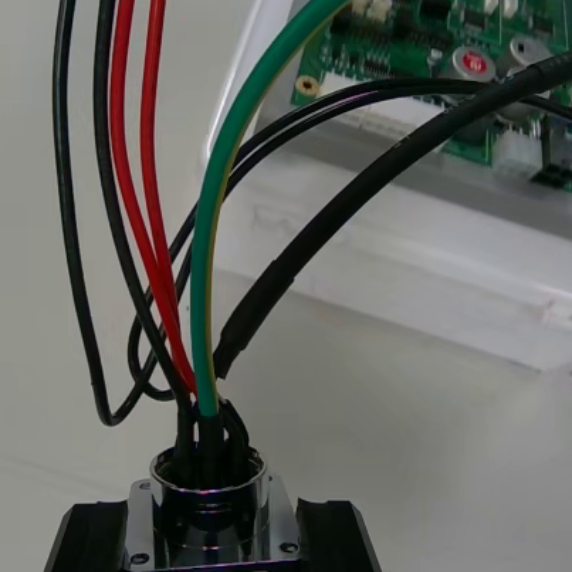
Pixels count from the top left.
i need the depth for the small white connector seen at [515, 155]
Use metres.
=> Roughly 0.205 metres.
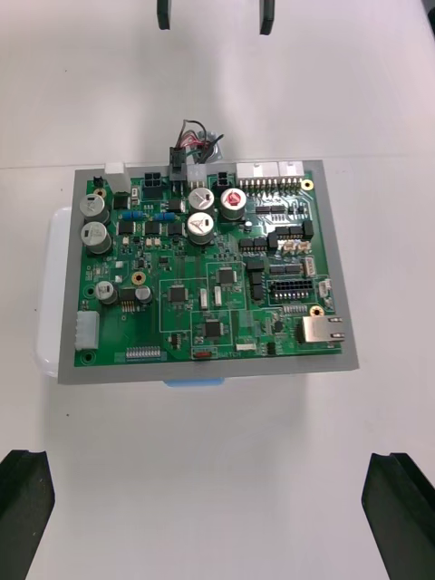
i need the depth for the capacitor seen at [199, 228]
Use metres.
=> Roughly 0.240 metres.
